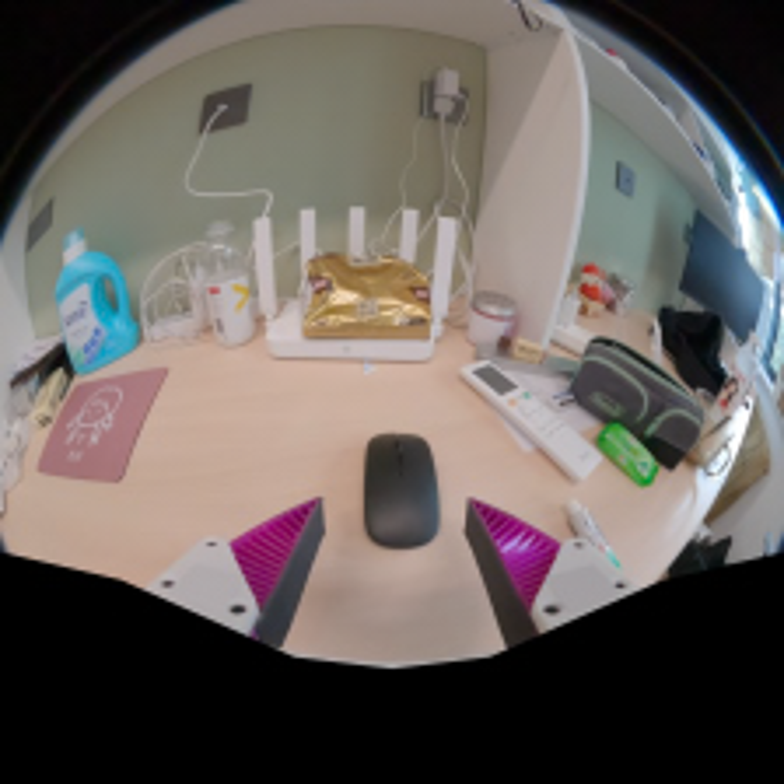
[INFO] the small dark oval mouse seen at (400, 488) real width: 2 inches.
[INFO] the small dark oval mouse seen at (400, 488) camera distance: 9 inches.
